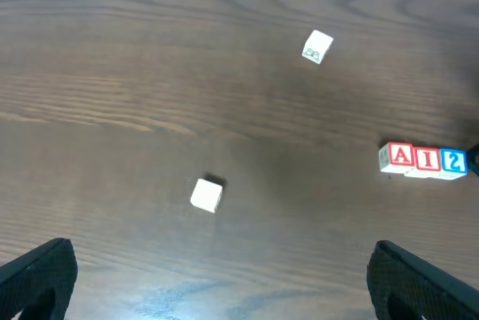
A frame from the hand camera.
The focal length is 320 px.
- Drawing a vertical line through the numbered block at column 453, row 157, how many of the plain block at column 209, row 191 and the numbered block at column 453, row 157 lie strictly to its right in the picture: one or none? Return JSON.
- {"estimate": "none"}
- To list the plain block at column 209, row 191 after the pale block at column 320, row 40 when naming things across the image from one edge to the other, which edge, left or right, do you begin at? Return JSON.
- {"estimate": "right"}
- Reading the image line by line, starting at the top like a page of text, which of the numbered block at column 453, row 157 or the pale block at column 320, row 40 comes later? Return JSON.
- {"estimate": "the numbered block"}
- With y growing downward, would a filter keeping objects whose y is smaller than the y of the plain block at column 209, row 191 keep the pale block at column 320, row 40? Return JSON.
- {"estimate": "yes"}
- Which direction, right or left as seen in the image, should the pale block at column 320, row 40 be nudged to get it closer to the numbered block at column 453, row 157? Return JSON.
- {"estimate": "right"}
